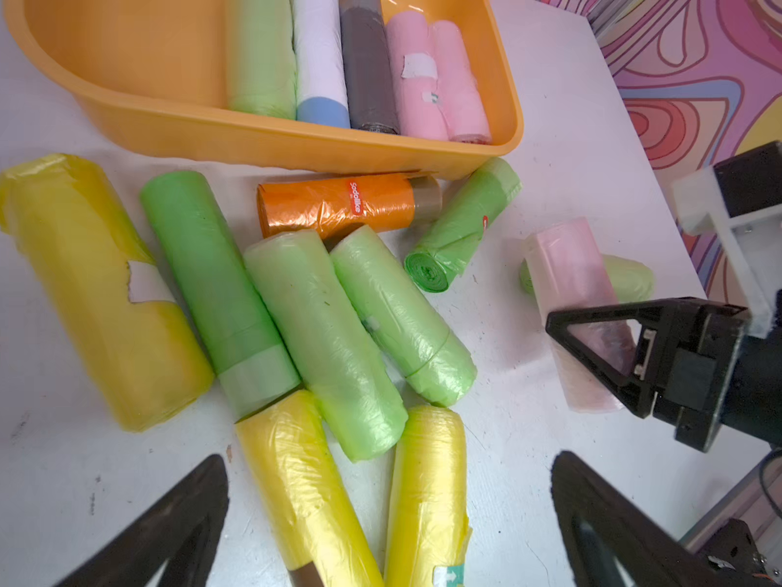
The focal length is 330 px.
how to center the jaws on the pink roll at (421, 121)? left or right, up or down, how much 3.2 cm right / 8.1 cm up
Sideways adjustment for the pale green roll at (401, 321)? 1.2 cm right
How much approach distance remains between the fingertips and the pink roll at (421, 121)? 25.6 cm
How far should the hand move laterally to line up with the dark green roll at (438, 259)? 4.1 cm right
Estimate depth: the pale green roll at (401, 321). 23.1 cm
How far forward must the end effector still travel before its fingertips draw level with the dark green roll at (438, 259)? 17.7 cm
